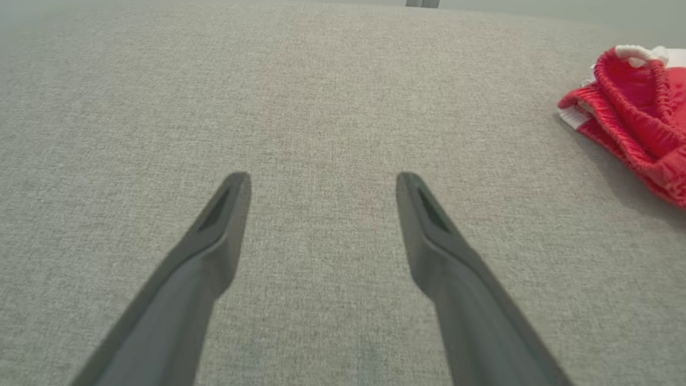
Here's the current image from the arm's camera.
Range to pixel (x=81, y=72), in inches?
Depth: 10.4 inches.
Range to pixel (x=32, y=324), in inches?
Depth: 5.8 inches.
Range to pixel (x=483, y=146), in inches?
Depth: 9.2 inches.
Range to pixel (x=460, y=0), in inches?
Depth: 28.7 inches.
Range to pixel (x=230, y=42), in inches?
Depth: 12.0 inches.
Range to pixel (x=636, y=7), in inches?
Depth: 29.2 inches.
